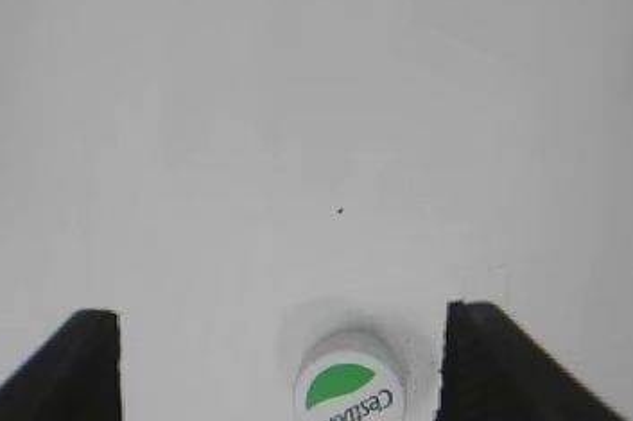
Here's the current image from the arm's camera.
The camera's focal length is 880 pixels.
Approach-axis distance from fingertips to the white cap, please. Use centimeters.
Answer: Roughly 9.3 cm.
Left or right: where is the white cap relative to the jaws?
Answer: Right.
vertical gripper-frame offset to the white cap in centimeters?
Answer: 7.4 cm down.
